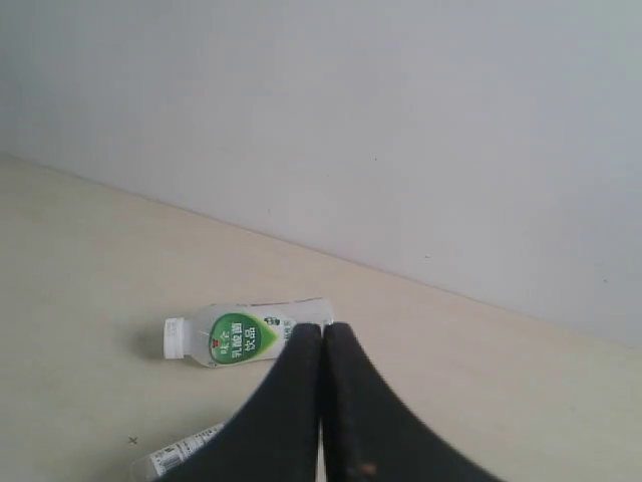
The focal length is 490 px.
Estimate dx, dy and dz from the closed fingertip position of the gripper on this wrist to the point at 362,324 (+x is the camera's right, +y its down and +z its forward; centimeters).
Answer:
(5.4, 9.6, 49.3)

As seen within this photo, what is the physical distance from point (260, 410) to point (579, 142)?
1.896ft

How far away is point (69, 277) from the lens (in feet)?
2.072

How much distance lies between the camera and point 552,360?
0.595 m

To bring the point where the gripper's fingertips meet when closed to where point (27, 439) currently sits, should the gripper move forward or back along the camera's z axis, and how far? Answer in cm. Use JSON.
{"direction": "forward", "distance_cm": 31.0}

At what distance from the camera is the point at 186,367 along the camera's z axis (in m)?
0.521

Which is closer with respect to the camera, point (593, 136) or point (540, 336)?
point (593, 136)

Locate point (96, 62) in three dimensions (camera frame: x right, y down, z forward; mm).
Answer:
(-332, -237, 744)

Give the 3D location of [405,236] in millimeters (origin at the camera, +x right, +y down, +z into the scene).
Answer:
(121, 21, 691)

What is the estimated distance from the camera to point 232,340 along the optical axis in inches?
19.45

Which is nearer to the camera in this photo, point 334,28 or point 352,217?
point 334,28

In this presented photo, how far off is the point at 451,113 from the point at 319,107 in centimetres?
17.0

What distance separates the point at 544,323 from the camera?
66.0 centimetres

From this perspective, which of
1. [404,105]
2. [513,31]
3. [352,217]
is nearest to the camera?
[513,31]

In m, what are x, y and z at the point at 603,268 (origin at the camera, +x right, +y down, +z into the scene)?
(0.346, 0.057, 0.609)

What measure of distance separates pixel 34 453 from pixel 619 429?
0.559 meters

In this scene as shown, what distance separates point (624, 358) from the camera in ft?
2.016

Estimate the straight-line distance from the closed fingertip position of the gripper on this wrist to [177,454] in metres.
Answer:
0.298

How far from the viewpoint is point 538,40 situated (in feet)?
1.737

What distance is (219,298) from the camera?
0.627 metres

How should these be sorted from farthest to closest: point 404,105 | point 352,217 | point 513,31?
point 352,217
point 404,105
point 513,31

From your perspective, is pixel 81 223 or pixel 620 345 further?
pixel 81 223

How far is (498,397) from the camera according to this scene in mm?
535

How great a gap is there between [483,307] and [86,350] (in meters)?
0.490

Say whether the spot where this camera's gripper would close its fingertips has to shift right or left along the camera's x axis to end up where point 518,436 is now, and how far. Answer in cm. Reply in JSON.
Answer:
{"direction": "right", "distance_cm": 19.6}

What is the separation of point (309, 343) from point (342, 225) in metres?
0.619

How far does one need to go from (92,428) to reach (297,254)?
14.33 inches
